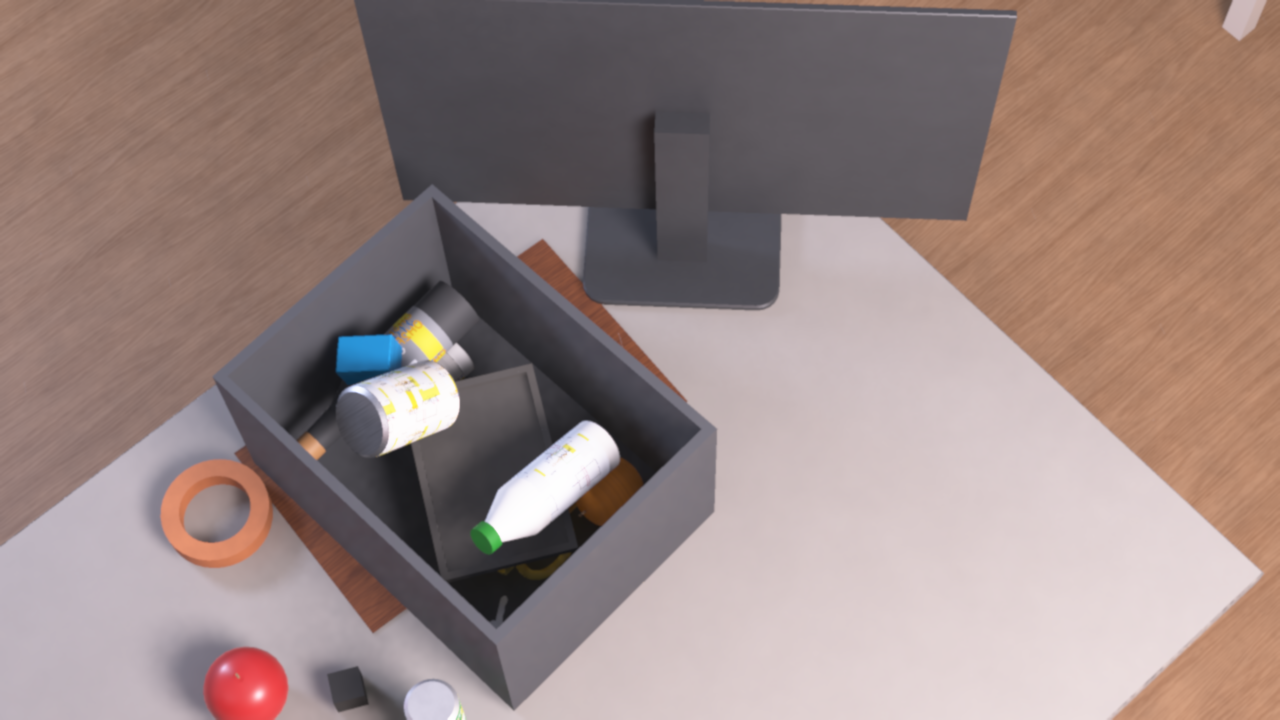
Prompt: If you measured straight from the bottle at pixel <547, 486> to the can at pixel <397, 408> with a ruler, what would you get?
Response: Roughly 0.17 metres in a straight line.

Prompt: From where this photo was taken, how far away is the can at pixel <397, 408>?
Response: Maybe 2.04 metres.

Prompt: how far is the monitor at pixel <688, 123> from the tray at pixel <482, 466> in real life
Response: Best guess: 0.41 metres.

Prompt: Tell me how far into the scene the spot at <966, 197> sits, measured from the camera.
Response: 2.21 metres.

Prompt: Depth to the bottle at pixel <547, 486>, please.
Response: 2.02 metres.

